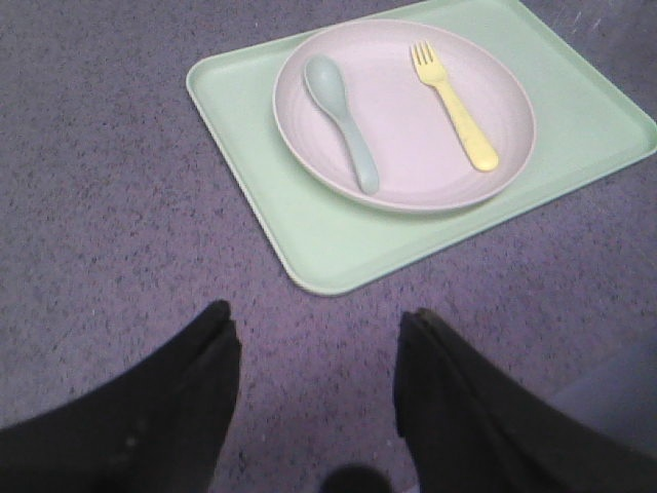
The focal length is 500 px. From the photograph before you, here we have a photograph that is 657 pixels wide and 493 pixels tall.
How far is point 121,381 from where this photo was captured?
3.14 inches

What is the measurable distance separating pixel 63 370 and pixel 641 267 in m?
0.419

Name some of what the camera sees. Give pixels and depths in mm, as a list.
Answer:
- pale grey-green spoon [341,117]: 427 mm
- large round pinkish-cream plate [402,115]: 454 mm
- small yellow plastic fork [452,103]: 460 mm
- flat rectangular light-green tray [339,241]: 380 mm

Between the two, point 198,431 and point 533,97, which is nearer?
point 198,431

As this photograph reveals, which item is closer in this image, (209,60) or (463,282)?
(463,282)

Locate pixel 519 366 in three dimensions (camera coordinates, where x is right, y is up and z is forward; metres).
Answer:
(0.129, -0.096, 0.343)

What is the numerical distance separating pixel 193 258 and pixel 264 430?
0.427 ft

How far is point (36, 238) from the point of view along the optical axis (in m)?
0.363

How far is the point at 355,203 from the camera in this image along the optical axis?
1.312 ft

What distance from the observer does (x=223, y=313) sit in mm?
106

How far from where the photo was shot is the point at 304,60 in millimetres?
451

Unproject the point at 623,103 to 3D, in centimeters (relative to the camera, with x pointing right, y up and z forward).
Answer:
(28.1, 11.5, 48.5)

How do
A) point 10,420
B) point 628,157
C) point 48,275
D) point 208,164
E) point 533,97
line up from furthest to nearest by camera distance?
point 533,97
point 628,157
point 208,164
point 48,275
point 10,420

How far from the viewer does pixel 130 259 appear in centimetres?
36.0

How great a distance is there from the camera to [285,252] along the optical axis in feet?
1.211

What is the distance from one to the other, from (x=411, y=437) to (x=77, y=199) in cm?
35.0

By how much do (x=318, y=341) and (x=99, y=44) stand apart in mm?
353

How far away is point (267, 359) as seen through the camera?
33.0 centimetres
